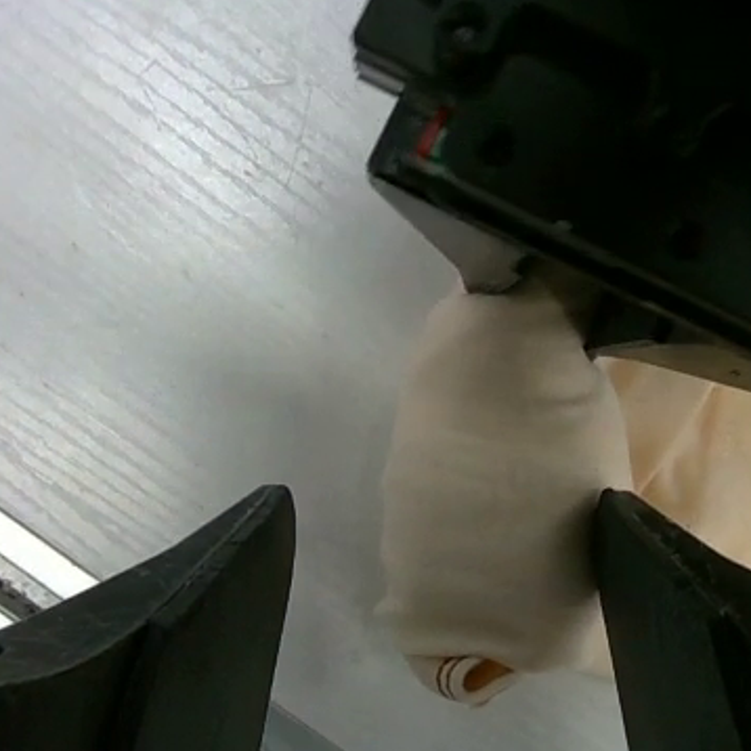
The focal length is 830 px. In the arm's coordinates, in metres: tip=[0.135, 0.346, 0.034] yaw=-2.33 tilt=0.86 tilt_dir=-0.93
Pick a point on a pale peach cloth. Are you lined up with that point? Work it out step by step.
Pale peach cloth: pixel (515, 428)
Spot straight below the gripper: (426, 489)
Gap right in the picture ≈ 0.014 m
Gap up in the picture ≈ 0.011 m
Picture right, in the arm's axes = (cos(yaw), sin(yaw)) = (cos(-2.33), sin(-2.33)) = (-0.688, -0.725)
Picture up, in the arm's axes = (-sin(yaw), cos(yaw)) = (0.725, -0.688)
Move = gap right × picture right + gap up × picture up = 0.014 × (-0.688, -0.725) + 0.011 × (0.725, -0.688) = (-0.002, -0.018) m
Goal = tip + move = (0.135, 0.346) + (-0.002, -0.018) = (0.133, 0.328) m
Distance to move = √((-0.002)² + (-0.018)²) = 0.018 m
Lined up (within 0.02 m)? 0.018 < 0.02, so yes
